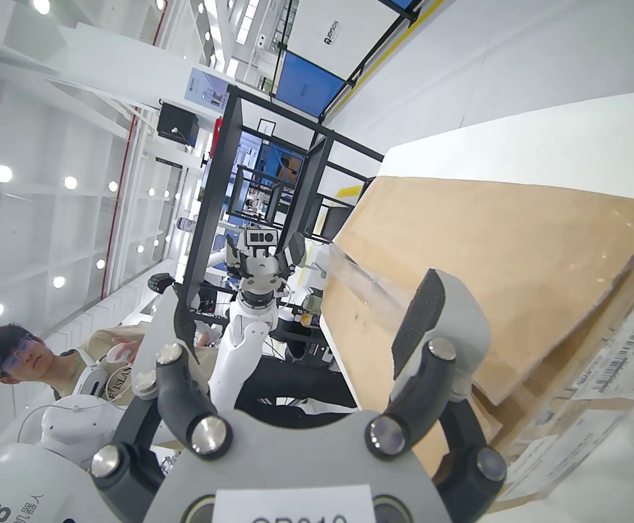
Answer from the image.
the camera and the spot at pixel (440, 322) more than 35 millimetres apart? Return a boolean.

true

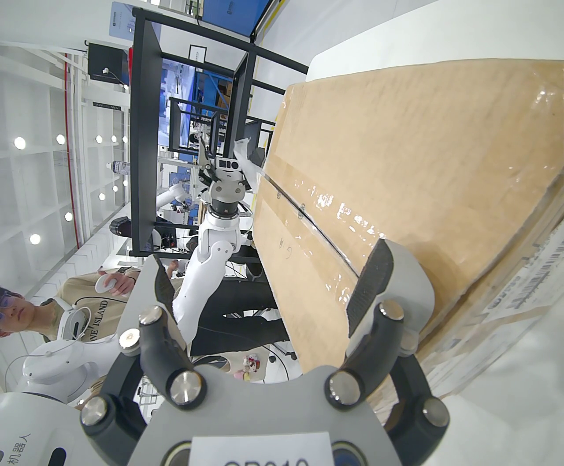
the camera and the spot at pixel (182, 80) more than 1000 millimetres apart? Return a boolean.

true

